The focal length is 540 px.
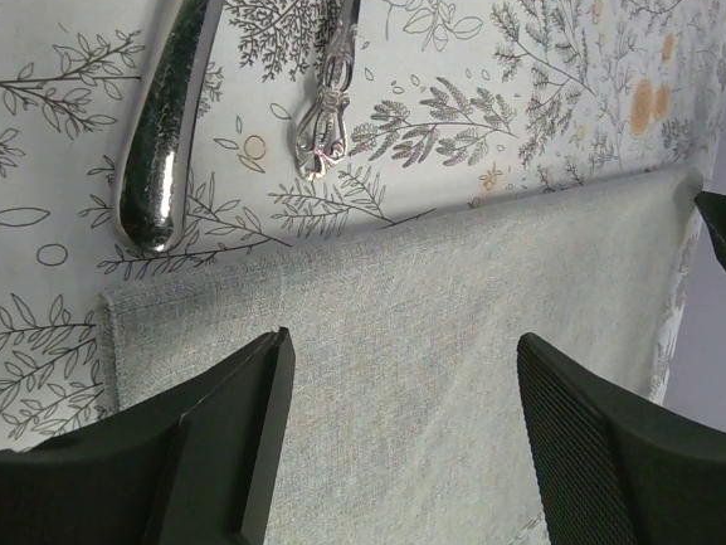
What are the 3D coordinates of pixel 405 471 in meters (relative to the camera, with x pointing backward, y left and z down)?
(-0.266, -0.021, 0.098)

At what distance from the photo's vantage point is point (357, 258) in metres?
0.208

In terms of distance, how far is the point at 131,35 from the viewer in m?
0.136

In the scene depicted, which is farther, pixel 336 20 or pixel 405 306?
pixel 405 306

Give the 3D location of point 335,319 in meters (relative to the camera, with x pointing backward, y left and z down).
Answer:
(-0.207, 0.010, 0.018)

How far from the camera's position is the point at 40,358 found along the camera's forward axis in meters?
0.140

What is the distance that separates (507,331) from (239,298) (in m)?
0.179

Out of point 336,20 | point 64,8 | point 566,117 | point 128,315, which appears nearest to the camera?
point 64,8

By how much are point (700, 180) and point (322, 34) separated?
49.5 cm

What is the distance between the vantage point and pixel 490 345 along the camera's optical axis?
11.60 inches

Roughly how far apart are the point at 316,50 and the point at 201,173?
0.178 ft

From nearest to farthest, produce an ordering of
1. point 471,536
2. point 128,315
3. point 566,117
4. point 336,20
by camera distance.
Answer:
point 128,315
point 336,20
point 566,117
point 471,536

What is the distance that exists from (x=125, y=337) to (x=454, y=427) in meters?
0.189

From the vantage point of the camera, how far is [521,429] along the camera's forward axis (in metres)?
0.351

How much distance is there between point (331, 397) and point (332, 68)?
0.122 meters

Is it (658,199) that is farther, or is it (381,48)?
(658,199)

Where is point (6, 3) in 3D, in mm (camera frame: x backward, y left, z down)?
(-119, 74, -56)

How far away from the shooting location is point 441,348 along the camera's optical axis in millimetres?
262

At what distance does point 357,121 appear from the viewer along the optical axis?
192mm

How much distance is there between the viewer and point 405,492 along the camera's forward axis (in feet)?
0.889

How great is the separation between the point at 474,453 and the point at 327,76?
9.20 inches

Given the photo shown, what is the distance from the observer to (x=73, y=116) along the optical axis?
132 mm

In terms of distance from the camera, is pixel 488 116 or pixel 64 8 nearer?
pixel 64 8
